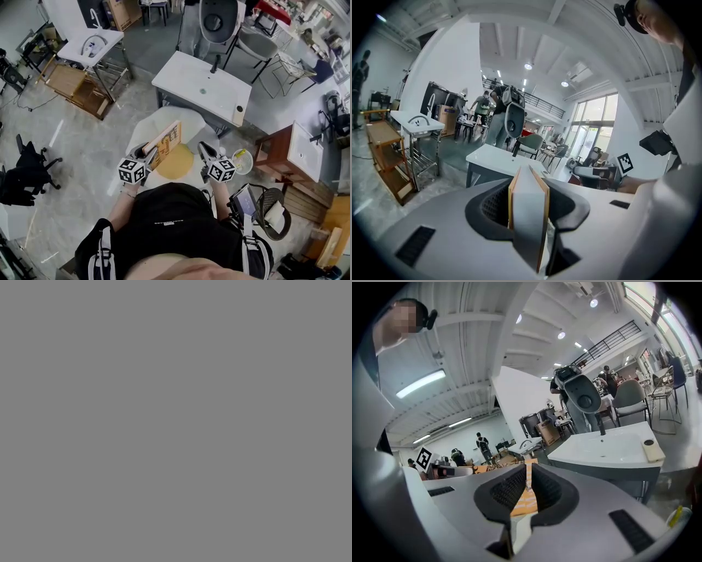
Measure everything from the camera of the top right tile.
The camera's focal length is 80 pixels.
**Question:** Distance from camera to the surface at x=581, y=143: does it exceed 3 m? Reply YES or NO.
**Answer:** YES

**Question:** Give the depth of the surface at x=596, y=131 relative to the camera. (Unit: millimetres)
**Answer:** ~3895 mm

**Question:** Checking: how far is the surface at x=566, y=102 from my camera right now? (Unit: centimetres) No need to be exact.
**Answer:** ~659 cm

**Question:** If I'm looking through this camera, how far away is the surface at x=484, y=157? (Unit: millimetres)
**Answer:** ~631 mm

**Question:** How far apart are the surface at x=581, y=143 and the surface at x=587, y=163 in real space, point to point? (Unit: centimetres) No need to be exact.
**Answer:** ~277 cm

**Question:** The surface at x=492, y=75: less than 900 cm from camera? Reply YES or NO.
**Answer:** YES

